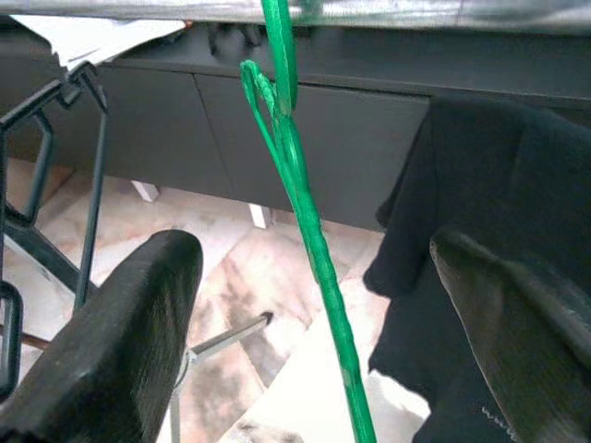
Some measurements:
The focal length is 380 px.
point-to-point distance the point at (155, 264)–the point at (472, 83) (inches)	21.0
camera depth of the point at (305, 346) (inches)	33.8
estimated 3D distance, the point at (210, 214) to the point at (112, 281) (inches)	42.0
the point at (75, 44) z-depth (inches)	24.1
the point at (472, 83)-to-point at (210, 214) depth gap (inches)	24.1
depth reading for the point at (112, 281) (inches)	2.7
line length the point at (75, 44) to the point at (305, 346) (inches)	29.0
